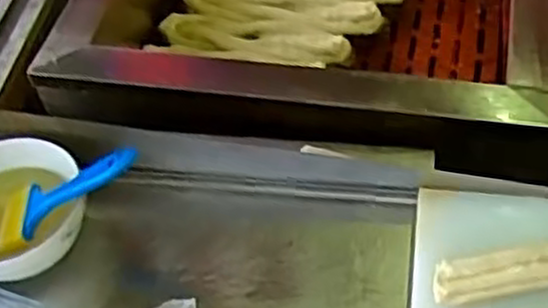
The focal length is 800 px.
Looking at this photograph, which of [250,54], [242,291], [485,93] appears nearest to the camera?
[242,291]

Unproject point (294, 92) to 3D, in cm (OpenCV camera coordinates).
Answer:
(2.0, -6.2, 80.8)

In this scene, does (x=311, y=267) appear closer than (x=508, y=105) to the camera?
Yes

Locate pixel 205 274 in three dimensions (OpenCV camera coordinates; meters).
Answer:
(-0.057, 0.101, 0.664)

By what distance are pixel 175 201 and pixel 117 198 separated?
73 mm

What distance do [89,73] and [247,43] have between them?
237 millimetres

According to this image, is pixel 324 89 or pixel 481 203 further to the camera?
pixel 324 89

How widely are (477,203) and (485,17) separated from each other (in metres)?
0.455

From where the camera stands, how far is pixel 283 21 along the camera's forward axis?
1.030 metres

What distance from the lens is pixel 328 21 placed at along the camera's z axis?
1035 millimetres

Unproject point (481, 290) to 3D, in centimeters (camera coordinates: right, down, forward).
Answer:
(15.9, 10.5, 60.6)

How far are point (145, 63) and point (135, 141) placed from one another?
0.525ft

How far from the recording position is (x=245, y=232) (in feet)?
2.291

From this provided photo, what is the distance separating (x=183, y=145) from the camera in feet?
2.312

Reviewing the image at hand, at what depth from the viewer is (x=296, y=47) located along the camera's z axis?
100.1 centimetres

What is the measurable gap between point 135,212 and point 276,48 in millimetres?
331

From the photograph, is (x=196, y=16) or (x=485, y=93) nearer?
(x=485, y=93)

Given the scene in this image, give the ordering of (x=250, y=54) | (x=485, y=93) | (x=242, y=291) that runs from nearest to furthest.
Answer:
1. (x=242, y=291)
2. (x=485, y=93)
3. (x=250, y=54)

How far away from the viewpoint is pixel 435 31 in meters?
1.035

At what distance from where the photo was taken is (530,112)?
0.766 m

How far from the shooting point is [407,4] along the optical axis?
3.518ft

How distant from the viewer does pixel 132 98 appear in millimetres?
844

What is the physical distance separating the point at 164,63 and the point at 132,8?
26.5 centimetres
